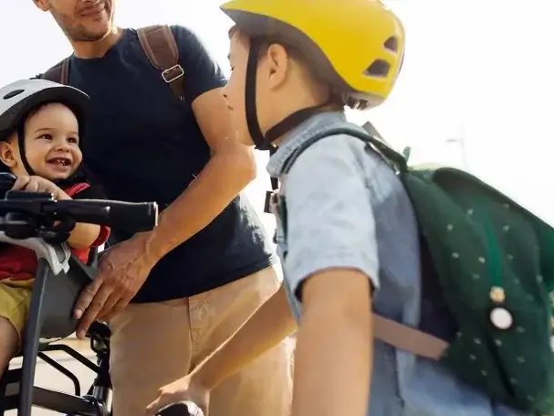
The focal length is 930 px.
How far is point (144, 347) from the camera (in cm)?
188.3
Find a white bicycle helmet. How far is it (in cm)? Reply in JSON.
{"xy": [15, 116], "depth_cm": 170.5}
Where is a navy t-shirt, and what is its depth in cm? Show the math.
Pixel: (163, 161)
Opposite edges: (115, 45), (215, 286)
Size in pixels = √((215 − 115)² + (286 − 45)²) = 261 px
Real size ≈ 54.3 cm
Distance from the camera = focal length × real size / size in pixels = 930 × 54.3 / 261 = 193.5 cm
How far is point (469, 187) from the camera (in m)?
1.107
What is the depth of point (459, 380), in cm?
108.9
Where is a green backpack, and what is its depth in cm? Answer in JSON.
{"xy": [486, 282], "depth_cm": 105.2}
